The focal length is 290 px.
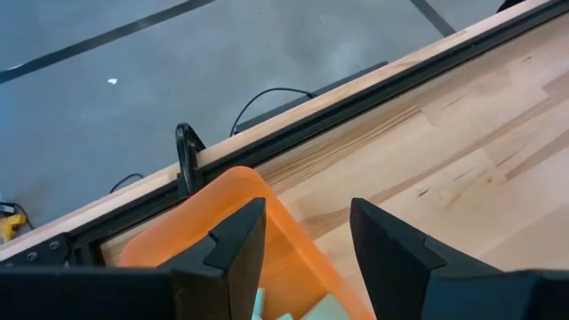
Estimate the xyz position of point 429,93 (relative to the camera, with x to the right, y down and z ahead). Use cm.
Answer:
(17.1, -8.2, 34.2)

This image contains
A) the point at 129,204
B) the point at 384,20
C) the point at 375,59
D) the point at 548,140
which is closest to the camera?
the point at 129,204

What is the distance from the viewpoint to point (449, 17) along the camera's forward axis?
4.983 ft

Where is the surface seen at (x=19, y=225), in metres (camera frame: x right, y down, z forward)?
(-1.103, 0.259, 1.176)

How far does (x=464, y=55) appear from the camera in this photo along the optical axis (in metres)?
0.347

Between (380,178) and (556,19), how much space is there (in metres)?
0.337

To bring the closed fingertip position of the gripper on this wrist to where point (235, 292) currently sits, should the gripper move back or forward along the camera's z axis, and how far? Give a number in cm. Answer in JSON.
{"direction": "back", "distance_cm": 4.9}

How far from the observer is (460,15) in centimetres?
152.2

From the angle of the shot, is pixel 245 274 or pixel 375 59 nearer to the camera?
pixel 245 274

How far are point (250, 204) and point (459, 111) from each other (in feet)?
1.070

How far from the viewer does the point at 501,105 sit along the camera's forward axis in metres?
0.335

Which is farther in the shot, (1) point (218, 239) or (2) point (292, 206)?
(2) point (292, 206)

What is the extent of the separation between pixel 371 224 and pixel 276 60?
57.20 inches

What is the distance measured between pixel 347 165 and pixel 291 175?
2.42 inches

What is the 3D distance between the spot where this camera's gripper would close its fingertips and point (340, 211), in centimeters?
19.3

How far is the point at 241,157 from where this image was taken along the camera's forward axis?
0.307 meters

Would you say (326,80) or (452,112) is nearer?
(452,112)

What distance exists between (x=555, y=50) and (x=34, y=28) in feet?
7.098

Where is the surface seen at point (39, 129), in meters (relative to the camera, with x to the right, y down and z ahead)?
(-1.157, -0.156, 1.334)

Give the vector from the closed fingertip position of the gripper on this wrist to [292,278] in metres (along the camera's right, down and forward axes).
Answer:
(-0.005, 0.091, 0.163)

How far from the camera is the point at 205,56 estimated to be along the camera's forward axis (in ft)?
4.805

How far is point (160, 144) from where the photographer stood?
4.245 feet

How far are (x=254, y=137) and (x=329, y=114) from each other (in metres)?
0.087

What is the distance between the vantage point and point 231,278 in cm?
5.7

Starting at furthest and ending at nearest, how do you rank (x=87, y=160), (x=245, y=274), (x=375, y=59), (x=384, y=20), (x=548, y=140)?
(x=384, y=20) > (x=375, y=59) > (x=87, y=160) > (x=548, y=140) > (x=245, y=274)

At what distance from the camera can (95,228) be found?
0.278 m

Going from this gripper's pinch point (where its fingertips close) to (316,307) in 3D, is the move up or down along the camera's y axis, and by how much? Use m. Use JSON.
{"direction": "down", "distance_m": 0.106}
